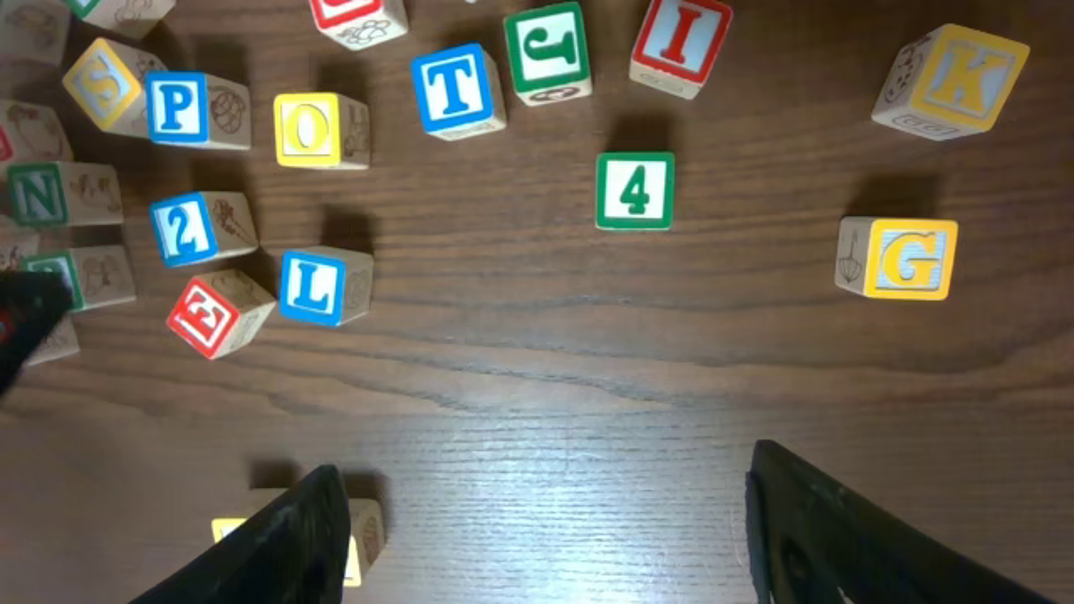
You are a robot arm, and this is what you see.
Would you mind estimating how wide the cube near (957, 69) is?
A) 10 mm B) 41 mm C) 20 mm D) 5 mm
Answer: B) 41 mm
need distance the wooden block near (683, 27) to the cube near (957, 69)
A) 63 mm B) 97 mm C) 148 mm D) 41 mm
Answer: B) 97 mm
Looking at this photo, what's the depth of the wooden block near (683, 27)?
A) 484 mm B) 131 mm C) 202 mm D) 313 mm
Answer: C) 202 mm
